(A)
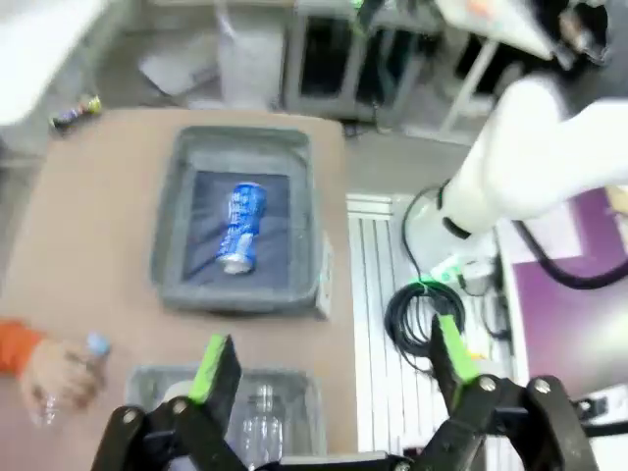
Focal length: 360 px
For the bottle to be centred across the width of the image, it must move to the right.
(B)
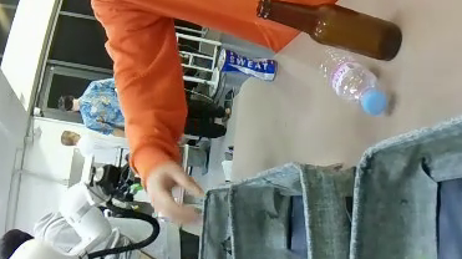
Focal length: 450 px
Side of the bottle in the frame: right.
